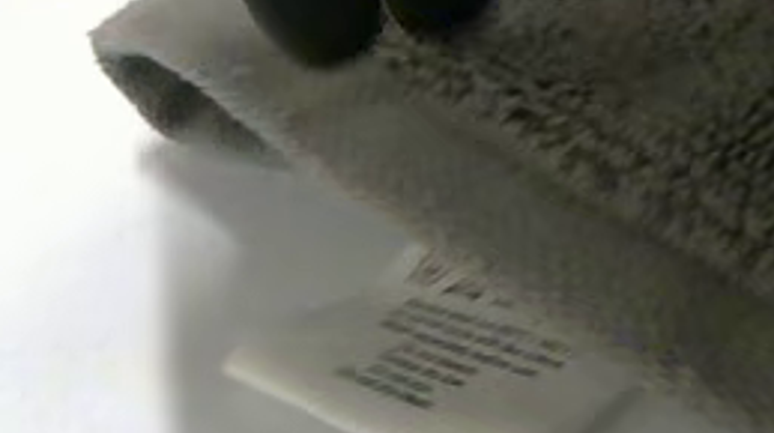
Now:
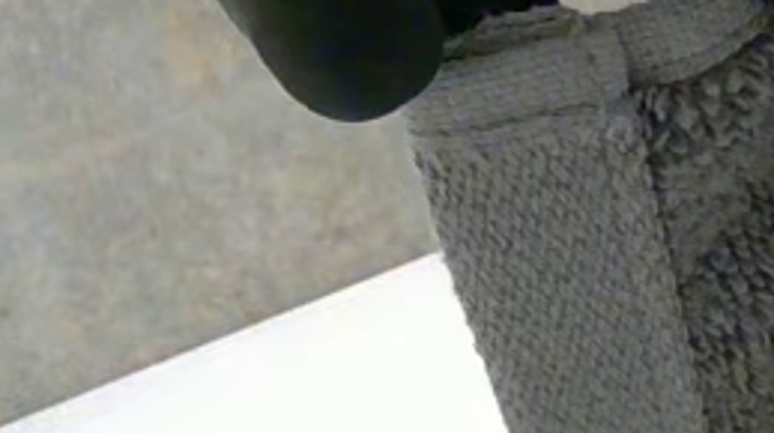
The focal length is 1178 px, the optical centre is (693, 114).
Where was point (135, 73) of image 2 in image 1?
out of view
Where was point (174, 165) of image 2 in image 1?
out of view
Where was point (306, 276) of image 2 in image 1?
out of view
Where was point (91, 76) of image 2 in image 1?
out of view
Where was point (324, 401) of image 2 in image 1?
out of view
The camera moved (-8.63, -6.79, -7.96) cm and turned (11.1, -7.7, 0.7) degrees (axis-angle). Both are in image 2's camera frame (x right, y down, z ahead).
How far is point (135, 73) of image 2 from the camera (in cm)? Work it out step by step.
Same point in image 1: out of view, so can't triangulate
Estimated depth ≈ 60.7 cm
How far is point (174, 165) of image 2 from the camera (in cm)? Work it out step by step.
Same point in image 1: out of view, so can't triangulate
Estimated depth ≈ 62.0 cm
